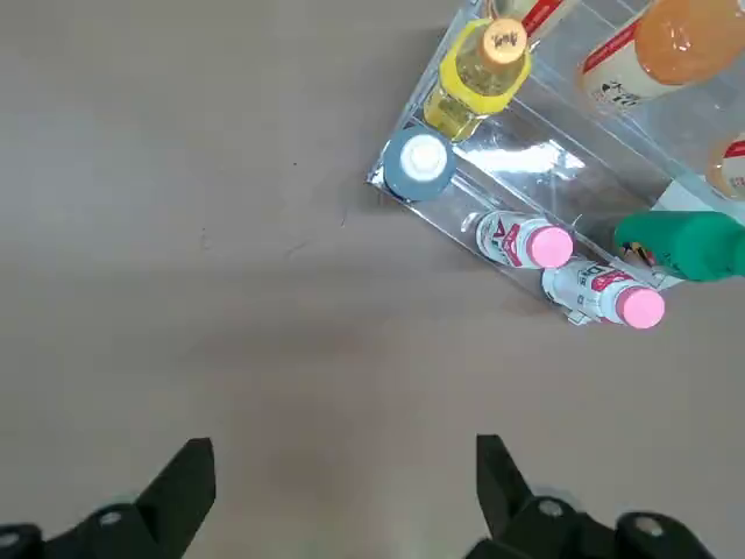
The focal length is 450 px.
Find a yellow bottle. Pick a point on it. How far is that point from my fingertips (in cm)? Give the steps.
Where the fingertips would meet: at (349, 439), depth ≈ 15.6 cm
Yellow bottle: at (484, 69), depth ≈ 30.8 cm
Forward = object depth - fingertip depth = 30.8 - 15.6 = 15.2 cm
Right of the fingertips ≈ 8.5 cm
Down from the fingertips ≈ -20.1 cm
Straight-line distance = √(forward² + right² + down²) = √(15.2² + 8.5² + (-20.1)²) = 26.6 cm
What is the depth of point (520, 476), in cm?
11.1
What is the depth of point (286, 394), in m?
0.658
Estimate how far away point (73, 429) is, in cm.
67.3
